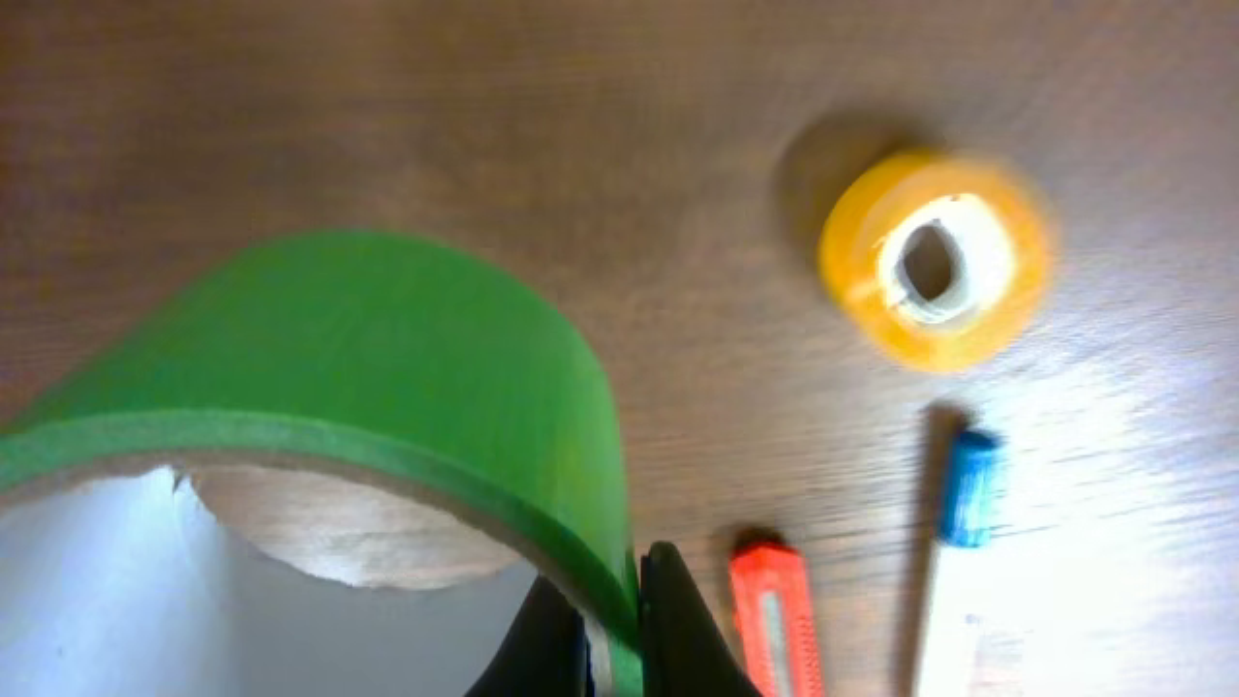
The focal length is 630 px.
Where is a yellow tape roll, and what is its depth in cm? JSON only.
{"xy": [939, 196], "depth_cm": 15.4}
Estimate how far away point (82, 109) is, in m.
0.155
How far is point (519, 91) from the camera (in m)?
0.157
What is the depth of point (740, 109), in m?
0.161
